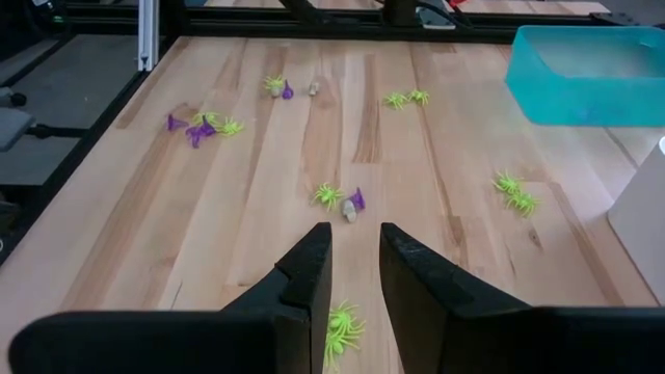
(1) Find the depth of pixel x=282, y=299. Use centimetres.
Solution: roughly 6.1cm
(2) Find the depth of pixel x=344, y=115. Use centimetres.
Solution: roughly 40.7cm
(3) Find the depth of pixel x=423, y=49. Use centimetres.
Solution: roughly 52.2cm
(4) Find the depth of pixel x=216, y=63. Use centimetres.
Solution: roughly 48.9cm
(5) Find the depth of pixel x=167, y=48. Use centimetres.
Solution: roughly 51.9cm
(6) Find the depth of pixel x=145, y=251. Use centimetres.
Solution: roughly 28.1cm
